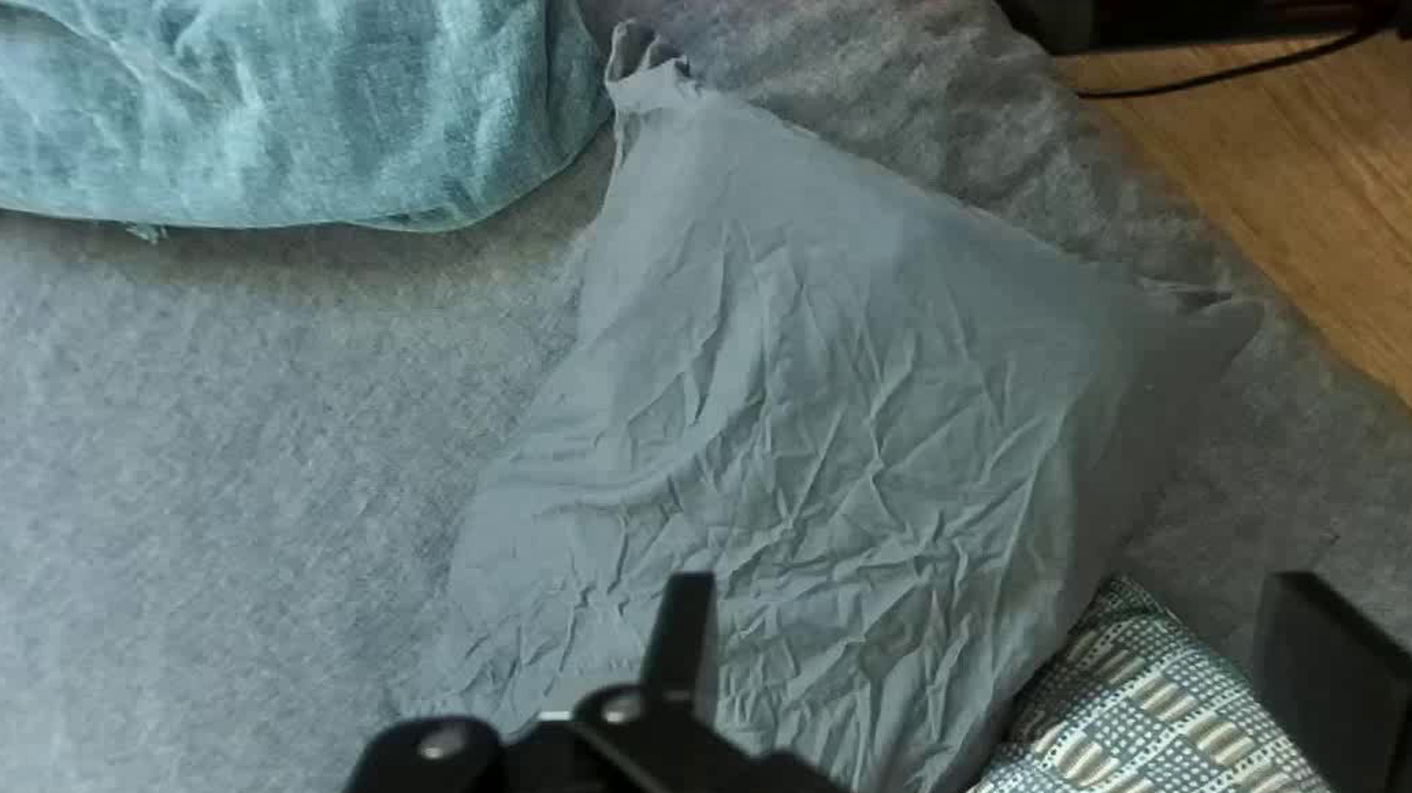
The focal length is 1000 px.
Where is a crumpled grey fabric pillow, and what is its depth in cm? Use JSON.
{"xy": [822, 438], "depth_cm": 59.8}
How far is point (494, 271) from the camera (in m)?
0.714
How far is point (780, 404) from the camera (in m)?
0.601
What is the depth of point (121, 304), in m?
0.792
